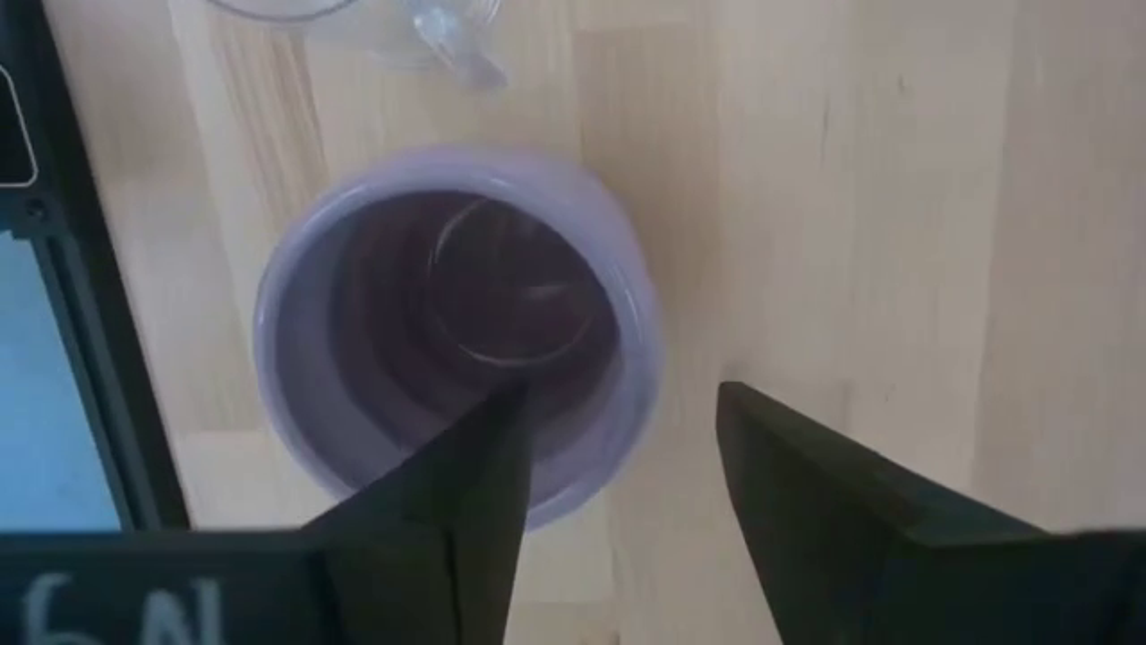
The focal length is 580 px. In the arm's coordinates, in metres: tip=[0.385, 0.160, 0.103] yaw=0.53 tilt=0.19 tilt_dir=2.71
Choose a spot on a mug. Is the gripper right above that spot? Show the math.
Mug: at (455, 332)
Spot straight below the gripper: (636, 315)
Gap right in the picture ≈ -0.065 m
Gap up in the picture ≈ -0.004 m
Picture right, in the arm's axes = (cos(yaw), sin(yaw)) = (cos(0.53), sin(0.53)) = (0.863, 0.506)
Picture up, in the arm's axes = (-sin(yaw), cos(yaw)) = (-0.506, 0.863)
Move = gap right · picture right + gap up · picture up = -0.065 · (0.863, 0.506) + (-0.004) · (-0.506, 0.863) = (-0.054, -0.036) m
Target = tip + move = (0.385, 0.160) + (-0.054, -0.036) = (0.331, 0.124) m
Length of the move = √((-0.054)² + (-0.036)²) = 0.065 m
Lined up (within 0.02 m)? 0.065 ≥ 0.02, so no
